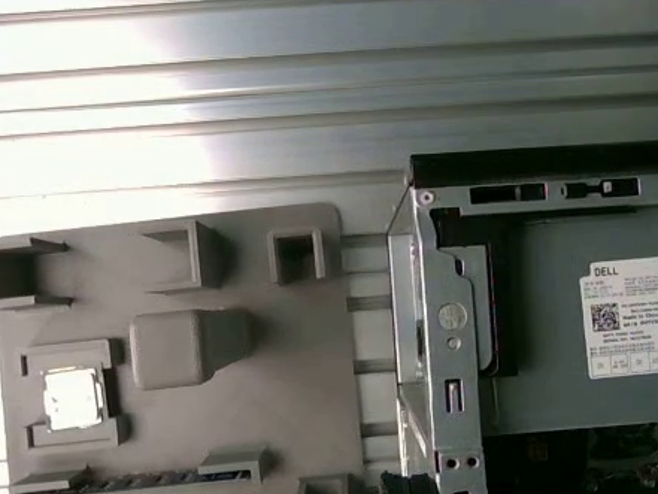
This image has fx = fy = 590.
Of the spot at x=482, y=155 and the spot at x=517, y=473, the more distant from the viewpoint is the spot at x=517, y=473.
Relative to the camera, the spot at x=109, y=397 sits at a depth of three hundred sixty-five millimetres.
For the spot at x=639, y=397 versus the spot at x=397, y=281, closer to the camera is the spot at x=639, y=397.
The spot at x=211, y=103 lies at roughly three hundred ninety millimetres from the camera.
Taking depth into account, the spot at x=109, y=397 and the spot at x=639, y=397 are two hundred ninety-six millimetres apart.
Going straight from the spot at x=397, y=281 to the spot at x=517, y=473 covers one hundred thirty-five millimetres.
The spot at x=14, y=335 appears at a camera distance of three hundred seventy-six millimetres.
As the crow flies, the spot at x=14, y=335 to the spot at x=482, y=155 is three hundred fourteen millimetres.
